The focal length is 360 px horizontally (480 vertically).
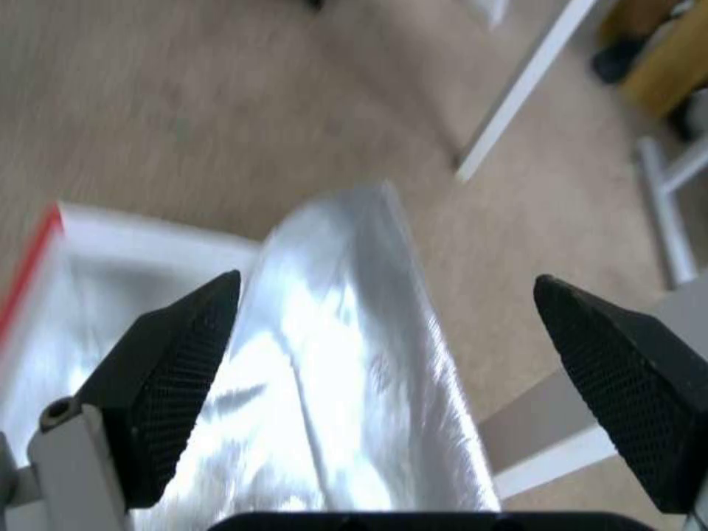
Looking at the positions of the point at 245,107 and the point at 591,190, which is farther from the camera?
the point at 591,190

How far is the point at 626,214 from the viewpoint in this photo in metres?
0.924

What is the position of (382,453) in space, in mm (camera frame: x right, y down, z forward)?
(20, 111, 281)

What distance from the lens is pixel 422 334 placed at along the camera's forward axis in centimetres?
23.0

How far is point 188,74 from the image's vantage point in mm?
591

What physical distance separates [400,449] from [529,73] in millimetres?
560

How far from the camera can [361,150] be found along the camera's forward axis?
662 mm

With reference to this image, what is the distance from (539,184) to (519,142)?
0.309 feet

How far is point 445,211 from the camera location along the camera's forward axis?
674mm

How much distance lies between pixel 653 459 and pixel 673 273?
43.20 inches

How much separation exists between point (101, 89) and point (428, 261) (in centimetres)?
53.9

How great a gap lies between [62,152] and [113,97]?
0.099 meters

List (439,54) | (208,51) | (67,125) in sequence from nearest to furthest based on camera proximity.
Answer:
(67,125) < (208,51) < (439,54)

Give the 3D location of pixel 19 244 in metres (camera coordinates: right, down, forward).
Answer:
(-0.383, -0.019, 0.398)

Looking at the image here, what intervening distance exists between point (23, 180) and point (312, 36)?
0.531 meters

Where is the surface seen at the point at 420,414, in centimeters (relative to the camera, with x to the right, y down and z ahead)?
(4.2, 7.4, 23.8)

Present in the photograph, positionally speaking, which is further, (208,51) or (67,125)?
(208,51)

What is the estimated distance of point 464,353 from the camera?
55.9 centimetres

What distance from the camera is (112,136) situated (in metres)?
0.493

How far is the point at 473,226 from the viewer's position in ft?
2.243

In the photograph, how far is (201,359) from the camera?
0.286 ft

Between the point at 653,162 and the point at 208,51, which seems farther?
the point at 653,162

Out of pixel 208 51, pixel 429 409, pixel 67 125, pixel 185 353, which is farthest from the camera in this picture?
pixel 208 51
